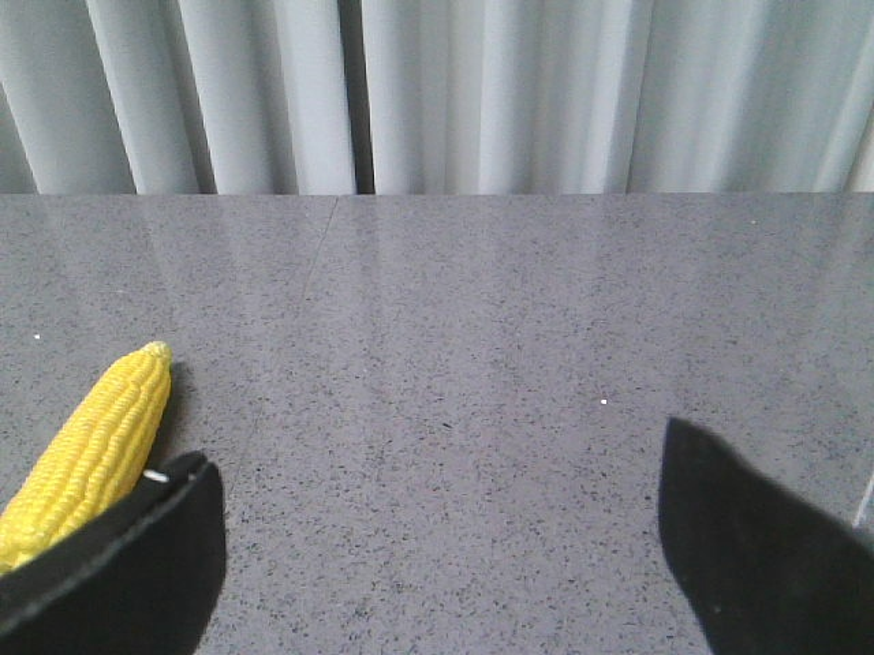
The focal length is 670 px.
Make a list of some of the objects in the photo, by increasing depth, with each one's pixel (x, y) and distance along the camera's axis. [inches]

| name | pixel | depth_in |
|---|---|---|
| yellow corn cob | [100, 453] | 14.0 |
| white curtain | [97, 96] | 27.7 |

